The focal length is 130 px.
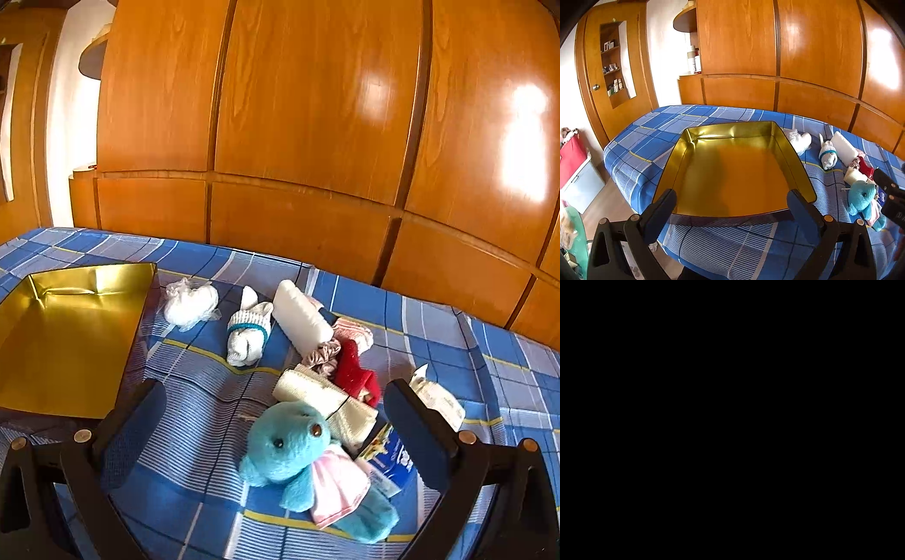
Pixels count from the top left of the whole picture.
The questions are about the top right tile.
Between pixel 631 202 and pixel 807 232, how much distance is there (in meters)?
0.368

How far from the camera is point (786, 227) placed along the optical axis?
183mm

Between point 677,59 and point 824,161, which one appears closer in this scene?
point 824,161

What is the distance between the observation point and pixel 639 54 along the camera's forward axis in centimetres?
105.6

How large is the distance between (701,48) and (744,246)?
2.486 ft

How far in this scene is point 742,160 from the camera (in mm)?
324

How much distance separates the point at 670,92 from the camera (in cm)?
145.6

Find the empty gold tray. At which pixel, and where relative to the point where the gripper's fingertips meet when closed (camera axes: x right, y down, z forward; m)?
(732, 171), offset (0.003, 0.015, 0.167)

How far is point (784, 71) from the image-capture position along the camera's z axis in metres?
0.434

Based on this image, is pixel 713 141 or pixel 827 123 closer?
pixel 713 141

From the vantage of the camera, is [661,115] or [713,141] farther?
[661,115]

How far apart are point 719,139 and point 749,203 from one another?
0.229m

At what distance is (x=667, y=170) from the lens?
0.838 ft

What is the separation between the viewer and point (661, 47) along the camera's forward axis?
1071 mm

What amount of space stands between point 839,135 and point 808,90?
0.254 metres

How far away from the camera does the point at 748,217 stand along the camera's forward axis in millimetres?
165

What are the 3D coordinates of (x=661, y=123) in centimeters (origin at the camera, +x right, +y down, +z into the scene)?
(-32.9, -12.8, 55.0)

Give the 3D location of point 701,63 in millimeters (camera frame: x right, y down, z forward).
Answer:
(-154, -444, 559)
